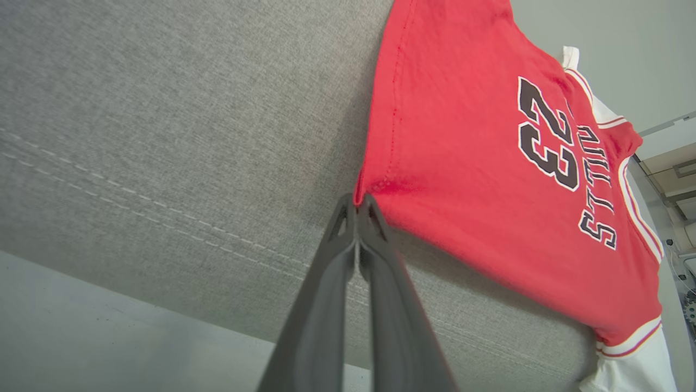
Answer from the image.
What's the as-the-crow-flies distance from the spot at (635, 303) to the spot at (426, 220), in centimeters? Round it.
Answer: 27
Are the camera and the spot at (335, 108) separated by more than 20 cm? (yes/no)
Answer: no
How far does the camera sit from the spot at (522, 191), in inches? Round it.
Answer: 7
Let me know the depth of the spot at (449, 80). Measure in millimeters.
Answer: 180
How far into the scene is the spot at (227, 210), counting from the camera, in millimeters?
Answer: 119
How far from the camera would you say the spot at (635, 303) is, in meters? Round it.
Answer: 0.24
